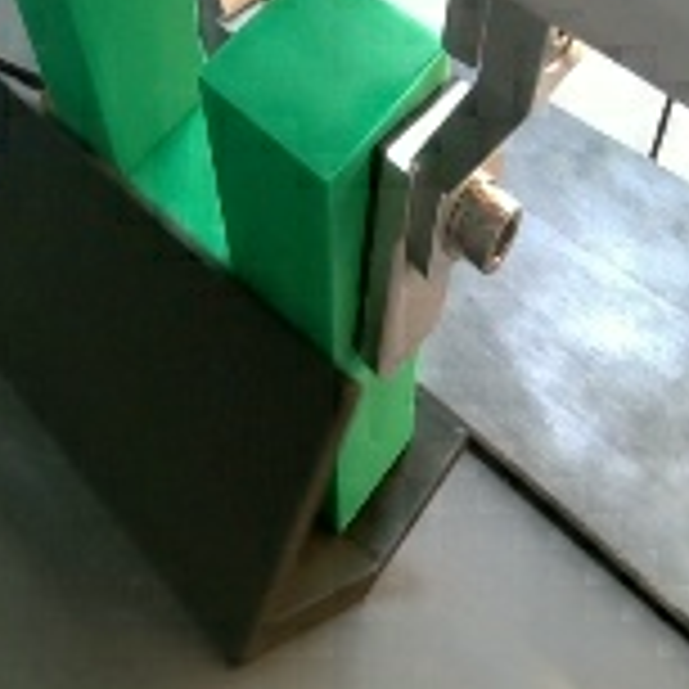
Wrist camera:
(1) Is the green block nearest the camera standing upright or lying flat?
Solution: The nearest green block is standing upright.
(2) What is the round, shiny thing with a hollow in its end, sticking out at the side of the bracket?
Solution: It looks like the head of a socket-head bolt.
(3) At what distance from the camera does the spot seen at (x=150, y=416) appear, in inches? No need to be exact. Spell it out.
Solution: Six inches.
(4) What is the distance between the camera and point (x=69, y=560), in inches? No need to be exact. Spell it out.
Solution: Five inches.
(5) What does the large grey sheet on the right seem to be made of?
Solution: Bare metal, probably steel
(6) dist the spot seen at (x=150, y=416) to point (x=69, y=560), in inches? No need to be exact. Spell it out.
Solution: One inch.
